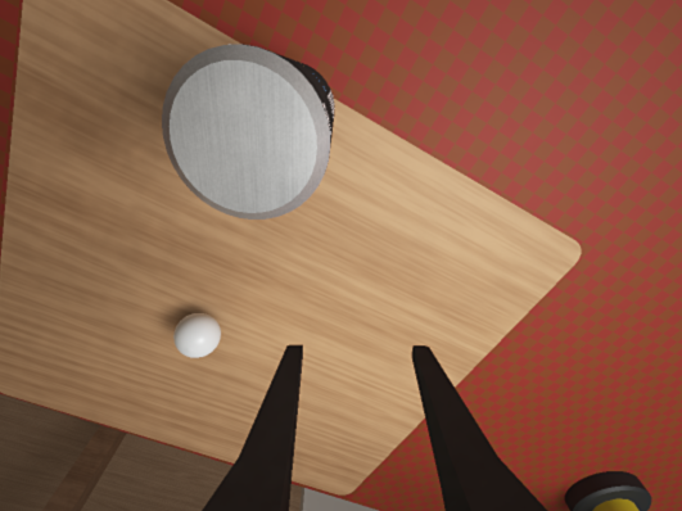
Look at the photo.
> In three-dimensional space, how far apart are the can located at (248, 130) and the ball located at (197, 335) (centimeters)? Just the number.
21.3
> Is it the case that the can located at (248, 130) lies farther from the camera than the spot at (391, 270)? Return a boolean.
false
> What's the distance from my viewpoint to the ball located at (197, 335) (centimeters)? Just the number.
27.1
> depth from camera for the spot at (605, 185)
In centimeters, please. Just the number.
25.1
